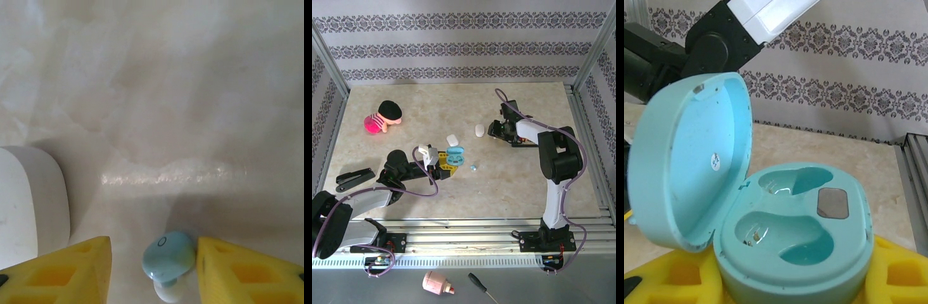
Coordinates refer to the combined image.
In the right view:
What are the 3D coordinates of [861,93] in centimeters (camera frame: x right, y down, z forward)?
(21.4, -14.5, 68.1)

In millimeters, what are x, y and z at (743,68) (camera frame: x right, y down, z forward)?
(-85, -220, 739)

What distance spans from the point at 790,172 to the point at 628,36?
0.270m

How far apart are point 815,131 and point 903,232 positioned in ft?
1.379

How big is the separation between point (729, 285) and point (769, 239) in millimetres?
15

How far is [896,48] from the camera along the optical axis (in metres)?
0.614

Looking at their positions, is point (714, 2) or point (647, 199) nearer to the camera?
point (647, 199)

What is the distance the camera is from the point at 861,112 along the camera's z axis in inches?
27.68

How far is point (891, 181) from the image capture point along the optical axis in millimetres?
498

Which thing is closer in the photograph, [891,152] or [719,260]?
[719,260]

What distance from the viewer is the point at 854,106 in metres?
0.701

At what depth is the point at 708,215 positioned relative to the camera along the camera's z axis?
0.080 m

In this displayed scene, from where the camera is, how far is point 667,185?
54 mm

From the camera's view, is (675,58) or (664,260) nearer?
(664,260)

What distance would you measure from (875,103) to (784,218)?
0.671 m

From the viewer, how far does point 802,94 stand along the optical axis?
2.380ft

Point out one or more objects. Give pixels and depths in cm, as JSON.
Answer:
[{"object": "teal charging case", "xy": [796, 237], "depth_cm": 7.3}]

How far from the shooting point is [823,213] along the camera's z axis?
0.073 m
